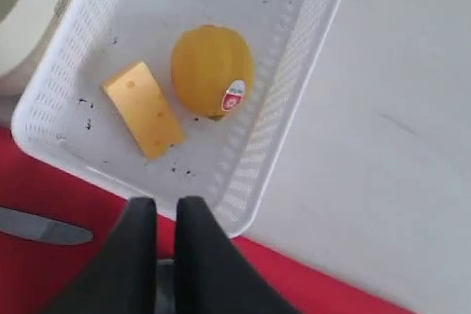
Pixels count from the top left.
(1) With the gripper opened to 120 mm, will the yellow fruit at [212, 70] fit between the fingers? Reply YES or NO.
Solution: YES
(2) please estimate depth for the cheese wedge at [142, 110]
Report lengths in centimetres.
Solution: 35.0 cm
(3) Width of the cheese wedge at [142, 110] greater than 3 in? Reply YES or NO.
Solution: NO
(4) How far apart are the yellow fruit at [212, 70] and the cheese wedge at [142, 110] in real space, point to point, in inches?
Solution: 2.3 in
